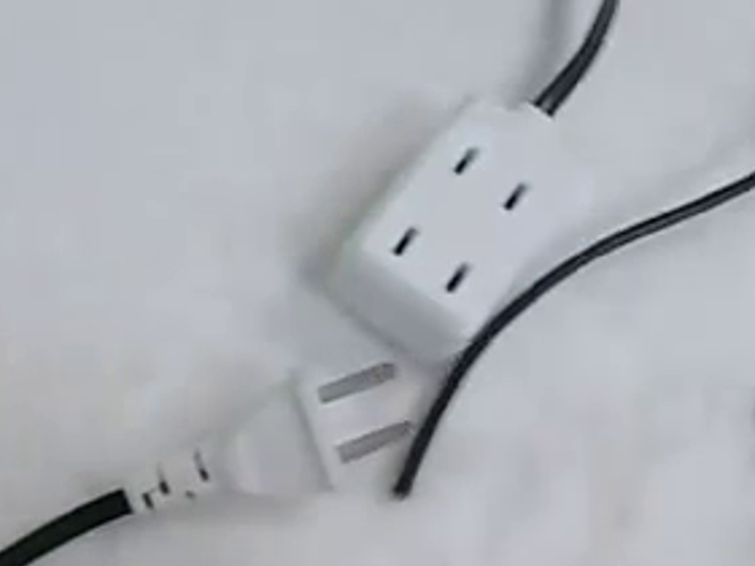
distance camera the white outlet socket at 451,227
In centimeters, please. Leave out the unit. 24.1
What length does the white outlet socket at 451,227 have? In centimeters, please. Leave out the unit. 5.7
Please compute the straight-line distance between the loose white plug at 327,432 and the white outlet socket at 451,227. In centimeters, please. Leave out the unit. 4.8
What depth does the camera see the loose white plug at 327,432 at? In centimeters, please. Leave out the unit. 23.2
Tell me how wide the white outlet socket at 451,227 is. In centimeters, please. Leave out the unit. 3.1
